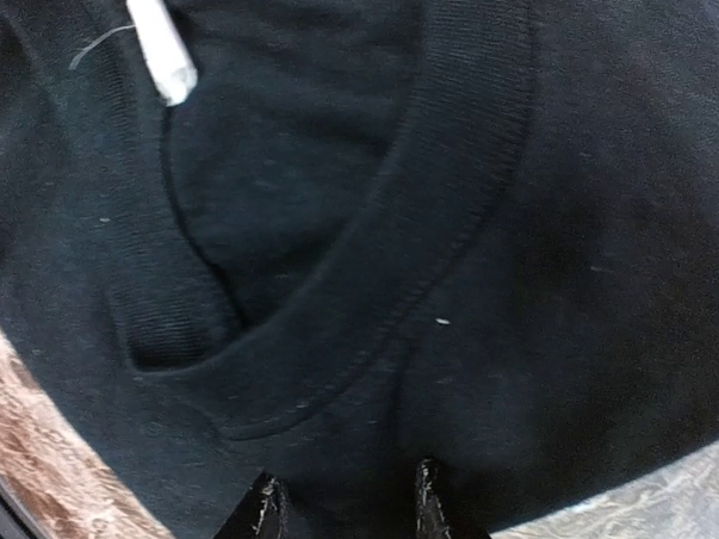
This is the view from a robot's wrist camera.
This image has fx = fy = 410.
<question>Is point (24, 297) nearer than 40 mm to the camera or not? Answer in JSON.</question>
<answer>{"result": false}</answer>
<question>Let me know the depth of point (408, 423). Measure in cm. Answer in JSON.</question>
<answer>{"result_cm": 8.4}</answer>
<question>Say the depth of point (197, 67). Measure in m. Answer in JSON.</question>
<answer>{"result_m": 0.069}</answer>
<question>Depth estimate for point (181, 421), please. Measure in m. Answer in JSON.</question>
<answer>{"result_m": 0.084}</answer>
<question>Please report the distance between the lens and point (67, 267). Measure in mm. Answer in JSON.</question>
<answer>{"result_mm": 78}</answer>
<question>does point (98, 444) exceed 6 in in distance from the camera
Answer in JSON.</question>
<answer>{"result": false}</answer>
